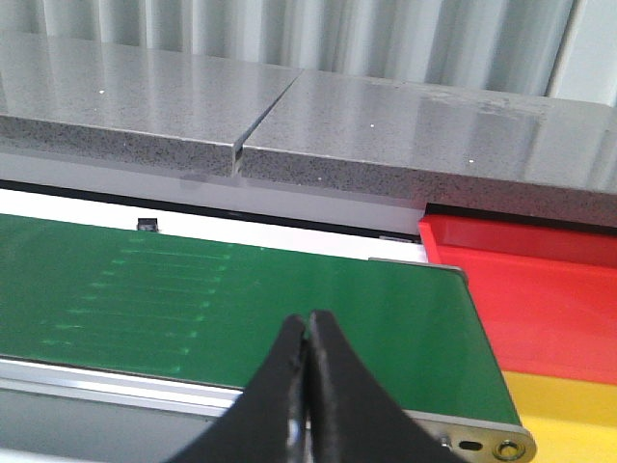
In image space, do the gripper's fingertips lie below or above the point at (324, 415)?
In the shot, the gripper's fingertips are above the point at (324, 415).
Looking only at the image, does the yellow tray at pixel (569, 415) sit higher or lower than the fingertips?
The yellow tray at pixel (569, 415) is lower in the image.
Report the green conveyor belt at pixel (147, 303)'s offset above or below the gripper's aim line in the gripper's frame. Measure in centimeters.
The up/down move of the end effector in its own frame that lines it up with the green conveyor belt at pixel (147, 303) is 8.5 centimetres down.
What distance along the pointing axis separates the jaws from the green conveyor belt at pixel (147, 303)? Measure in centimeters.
16.7 centimetres more.
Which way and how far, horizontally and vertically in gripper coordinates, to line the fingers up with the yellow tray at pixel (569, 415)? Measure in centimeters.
The sideways and vertical offset from the gripper's axis to the yellow tray at pixel (569, 415) is 18.1 centimetres to the right and 17.5 centimetres down.
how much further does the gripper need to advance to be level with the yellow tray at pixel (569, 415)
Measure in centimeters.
I'd say 17.0 centimetres.
